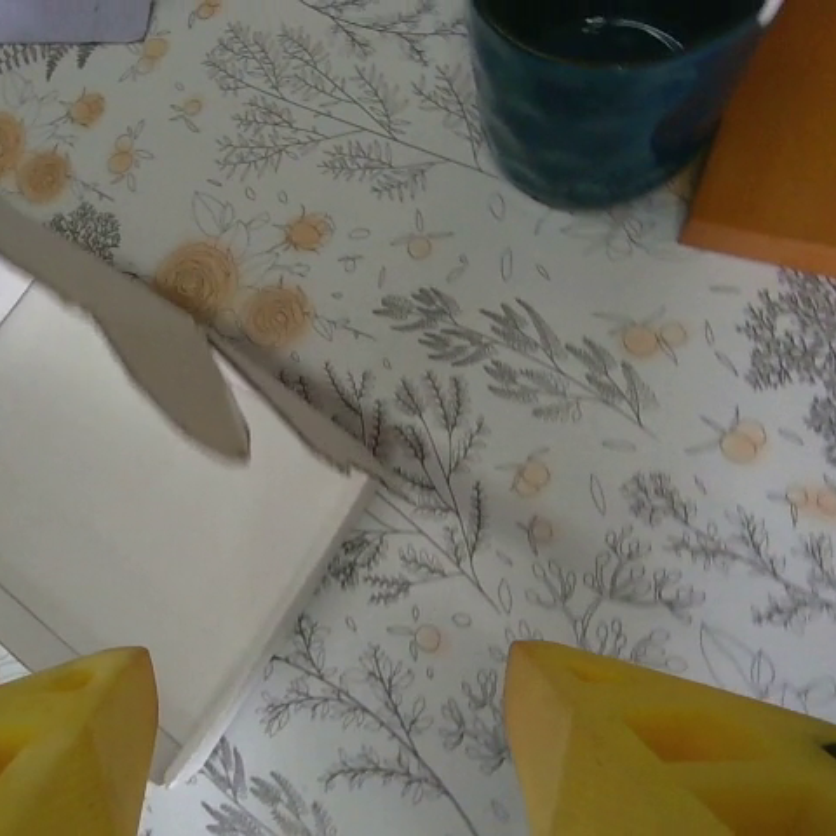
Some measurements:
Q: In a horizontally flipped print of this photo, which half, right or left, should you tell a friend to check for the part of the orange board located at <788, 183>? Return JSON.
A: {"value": "left"}
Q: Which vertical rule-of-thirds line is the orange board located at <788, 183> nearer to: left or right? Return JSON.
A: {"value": "right"}
